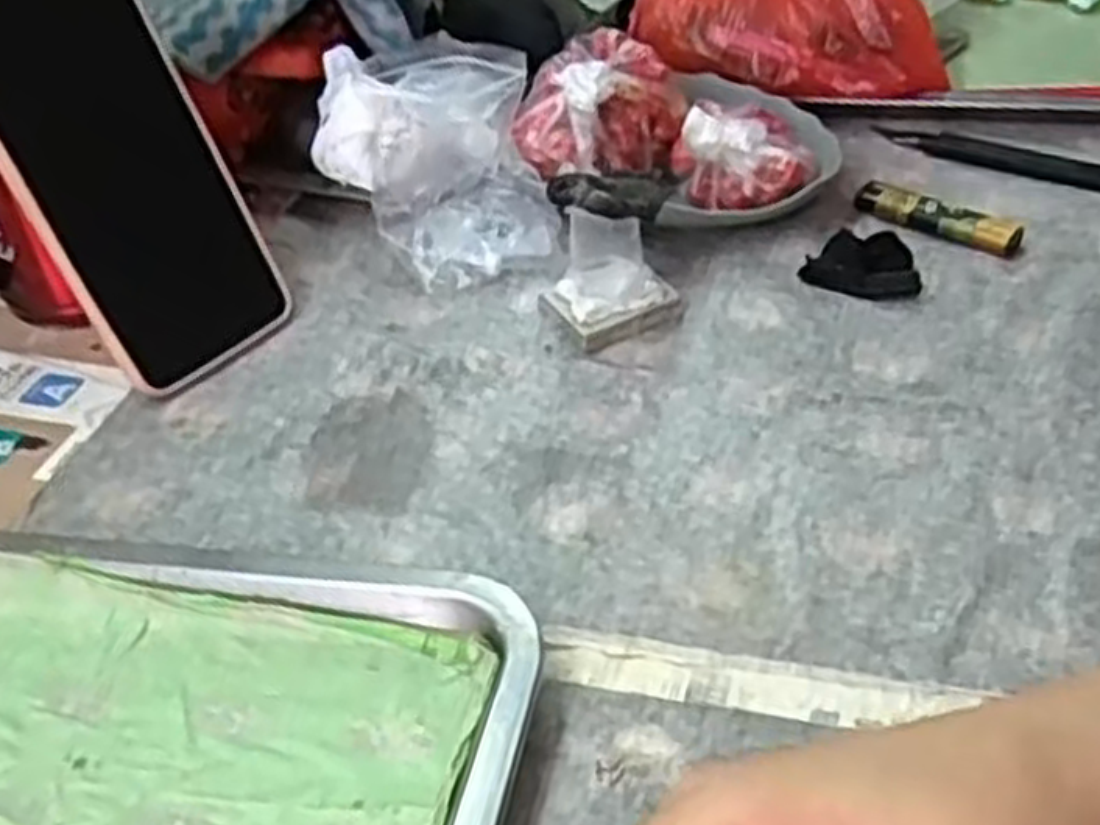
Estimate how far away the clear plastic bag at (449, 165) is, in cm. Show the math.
Opposite edges: (434, 37), (434, 291)
True size ~ 11.8 cm
Apparent size = 291 - 37 = 254 px
Focal length ~ 1170 px
Depth = focal length * true size / apparent size = 1170 * 11.8 / 254 = 54.4 cm
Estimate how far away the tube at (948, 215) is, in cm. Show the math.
Opposite edges: (855, 194), (1022, 245)
True size ~ 8.3 cm
Apparent size = sqrt((1022 - 855)**2 + (245 - 194)**2) = 175 px
Depth = focal length * true size / apparent size = 1170 * 8.3 / 175 = 55.5 cm
